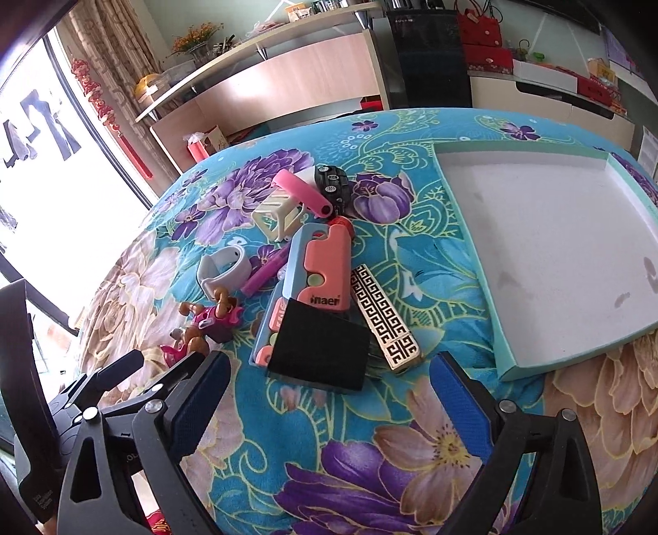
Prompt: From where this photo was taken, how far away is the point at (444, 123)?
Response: 29 centimeters

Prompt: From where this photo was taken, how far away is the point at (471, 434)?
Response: 7 centimeters

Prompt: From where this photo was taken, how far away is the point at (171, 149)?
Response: 113 centimeters

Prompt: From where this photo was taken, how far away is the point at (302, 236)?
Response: 17 centimeters

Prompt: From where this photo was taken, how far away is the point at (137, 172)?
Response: 109 centimeters

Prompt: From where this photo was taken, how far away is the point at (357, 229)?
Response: 22 centimeters

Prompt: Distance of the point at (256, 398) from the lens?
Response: 16 centimeters

